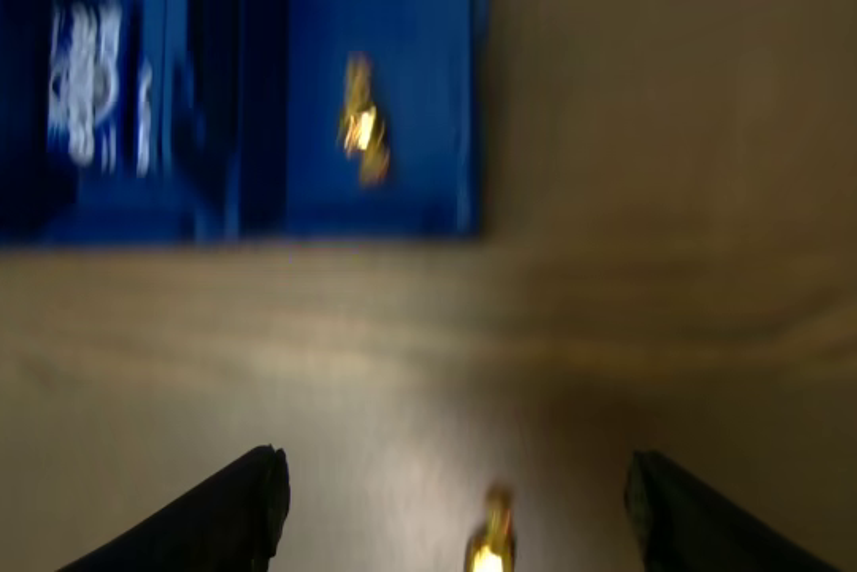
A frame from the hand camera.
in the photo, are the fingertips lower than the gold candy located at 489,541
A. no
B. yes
A.
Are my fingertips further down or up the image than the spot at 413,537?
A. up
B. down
A.
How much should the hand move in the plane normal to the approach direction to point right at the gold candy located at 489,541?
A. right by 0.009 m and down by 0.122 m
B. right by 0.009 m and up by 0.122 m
A.
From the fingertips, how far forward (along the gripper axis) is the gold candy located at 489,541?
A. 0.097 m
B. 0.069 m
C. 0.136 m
B.
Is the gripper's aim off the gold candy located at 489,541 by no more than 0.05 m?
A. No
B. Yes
A.
